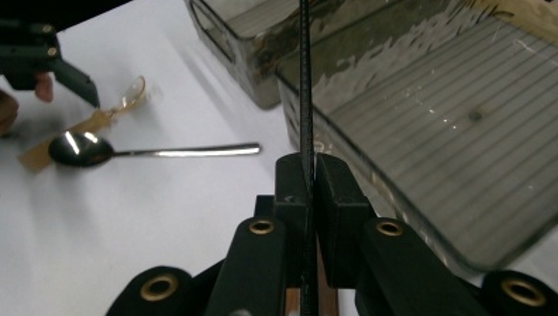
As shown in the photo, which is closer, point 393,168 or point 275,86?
point 393,168

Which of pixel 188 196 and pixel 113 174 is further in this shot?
pixel 113 174

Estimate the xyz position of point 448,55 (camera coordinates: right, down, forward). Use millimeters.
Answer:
(154, -93, 276)

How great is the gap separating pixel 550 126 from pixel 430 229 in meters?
0.18

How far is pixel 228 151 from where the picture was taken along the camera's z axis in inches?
10.04

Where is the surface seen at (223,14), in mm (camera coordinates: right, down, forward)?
(-64, -164, 348)

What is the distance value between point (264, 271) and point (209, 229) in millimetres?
174

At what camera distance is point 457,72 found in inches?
10.39

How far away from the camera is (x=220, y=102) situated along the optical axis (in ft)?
0.94

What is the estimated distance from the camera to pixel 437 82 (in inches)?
10.30

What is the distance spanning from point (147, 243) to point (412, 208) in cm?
18.2

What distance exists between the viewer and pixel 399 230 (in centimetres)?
6.8

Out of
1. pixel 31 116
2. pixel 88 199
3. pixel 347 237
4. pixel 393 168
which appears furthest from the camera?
pixel 31 116

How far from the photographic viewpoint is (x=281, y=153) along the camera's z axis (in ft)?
0.81

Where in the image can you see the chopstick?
[305, 92]

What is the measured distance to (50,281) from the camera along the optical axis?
0.713 ft

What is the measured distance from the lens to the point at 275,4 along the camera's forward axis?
1.175ft

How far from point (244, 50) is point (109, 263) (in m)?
0.18
